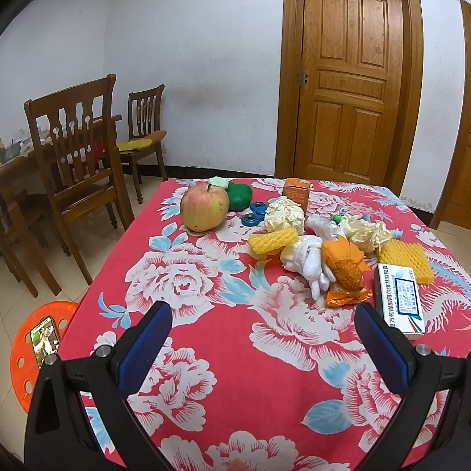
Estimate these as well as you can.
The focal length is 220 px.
- Can I get the width of the apple, in cm? Reply in plain English.
- Around 7.2 centimetres, I'd say.
- distance the blue fidget spinner near (250, 220) and the green toy near (240, 193)
(Unit: cm) Reply in plain English.
- Around 6.8 centimetres, point to point.
